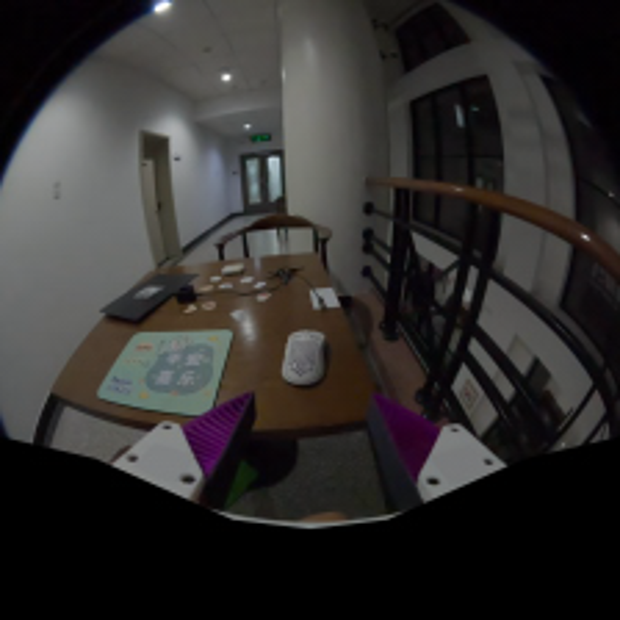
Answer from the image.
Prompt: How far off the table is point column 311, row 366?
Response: 2.3 cm

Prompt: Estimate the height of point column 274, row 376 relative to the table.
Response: 0.0 cm

